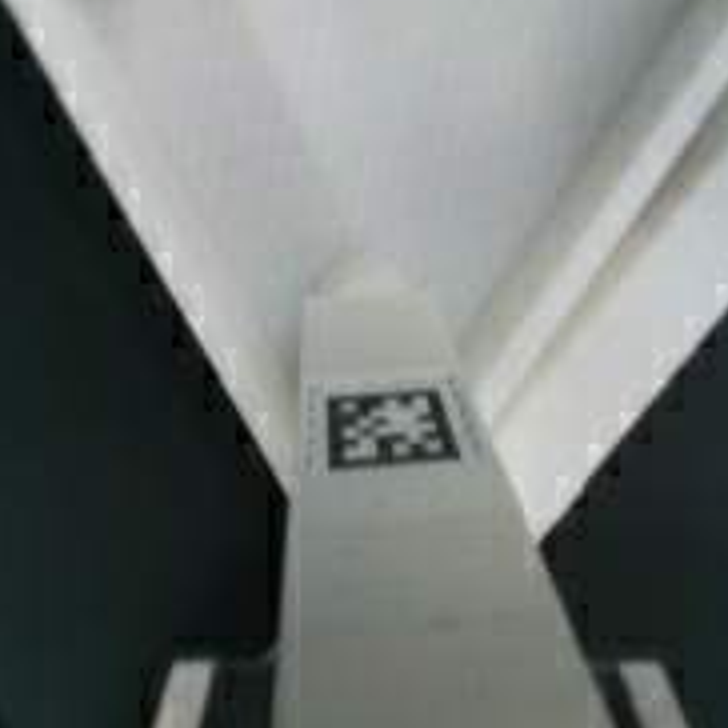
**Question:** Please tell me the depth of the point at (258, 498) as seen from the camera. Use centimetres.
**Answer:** approx. 19.0 cm

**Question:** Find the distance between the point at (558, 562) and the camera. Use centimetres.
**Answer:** approx. 19.7 cm

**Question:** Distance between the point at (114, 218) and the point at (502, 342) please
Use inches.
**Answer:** approx. 4.2 in

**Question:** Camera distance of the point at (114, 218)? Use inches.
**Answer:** approx. 6.9 in

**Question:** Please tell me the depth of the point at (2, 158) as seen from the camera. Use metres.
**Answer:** approx. 0.172 m

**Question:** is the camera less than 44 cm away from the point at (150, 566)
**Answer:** yes

